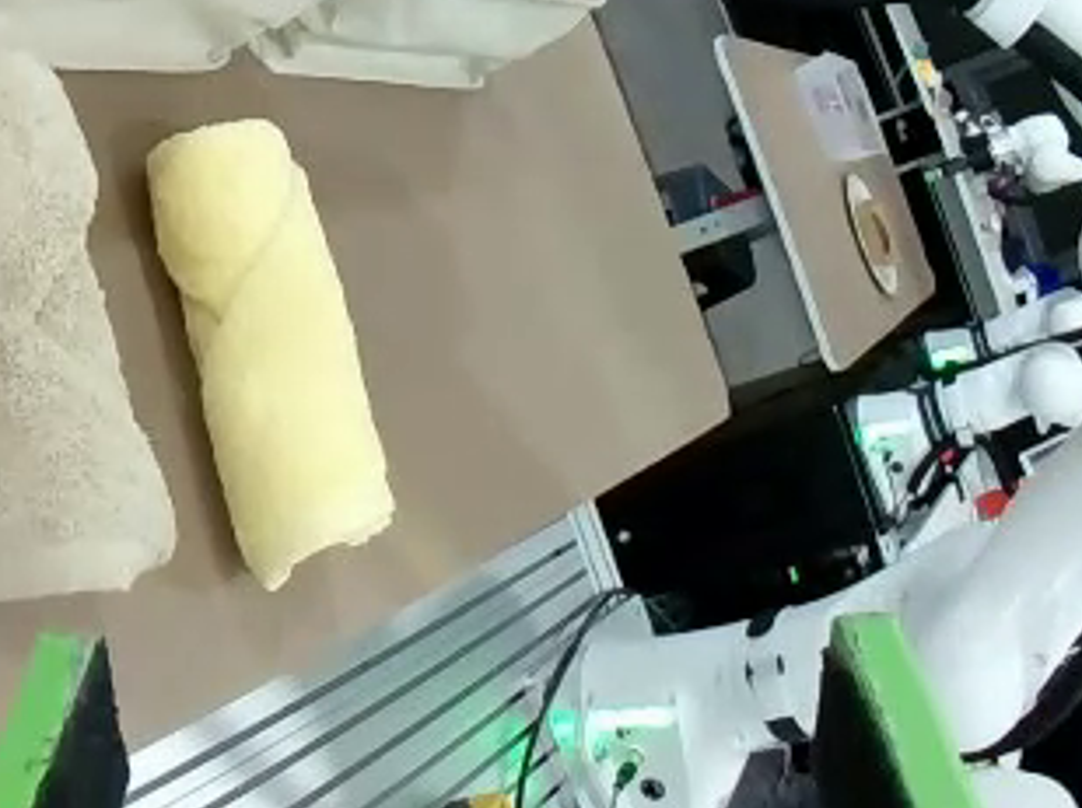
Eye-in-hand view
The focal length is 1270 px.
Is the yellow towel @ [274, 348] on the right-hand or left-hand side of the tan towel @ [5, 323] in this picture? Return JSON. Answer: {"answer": "right"}
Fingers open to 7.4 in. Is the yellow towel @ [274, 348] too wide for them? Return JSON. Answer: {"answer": false}
